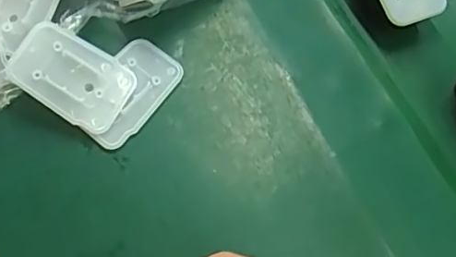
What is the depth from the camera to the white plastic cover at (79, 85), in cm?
31.8
